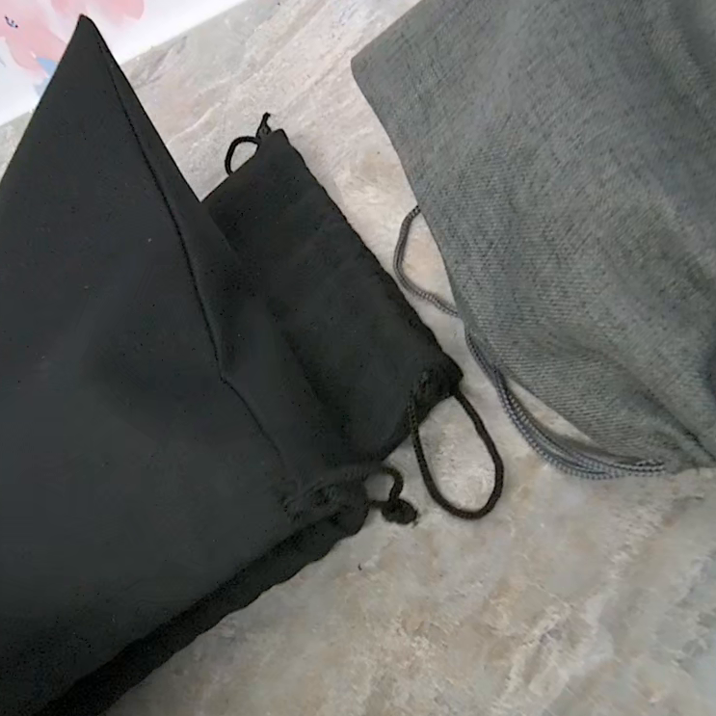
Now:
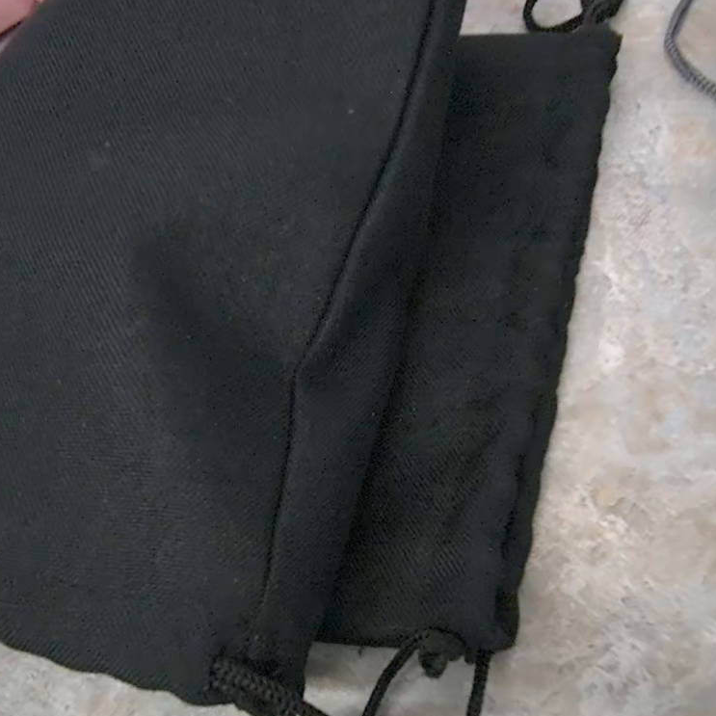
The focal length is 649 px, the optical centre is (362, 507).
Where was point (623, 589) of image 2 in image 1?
[433, 691]
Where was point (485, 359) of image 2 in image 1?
[311, 547]
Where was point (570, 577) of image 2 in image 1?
[399, 693]
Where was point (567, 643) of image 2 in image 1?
out of view
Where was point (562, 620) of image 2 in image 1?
out of view
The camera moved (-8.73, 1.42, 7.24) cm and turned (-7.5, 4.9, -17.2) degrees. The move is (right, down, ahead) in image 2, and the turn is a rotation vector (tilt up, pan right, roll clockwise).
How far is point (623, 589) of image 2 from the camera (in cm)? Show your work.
In image 1: (433, 691)
Lens distortion: small, but non-square pixels can throw off triangulation
Depth: about 19.2 cm
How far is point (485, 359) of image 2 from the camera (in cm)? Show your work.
In image 1: (311, 547)
Lens distortion: small, but non-square pixels can throw off triangulation
Depth: about 21.8 cm
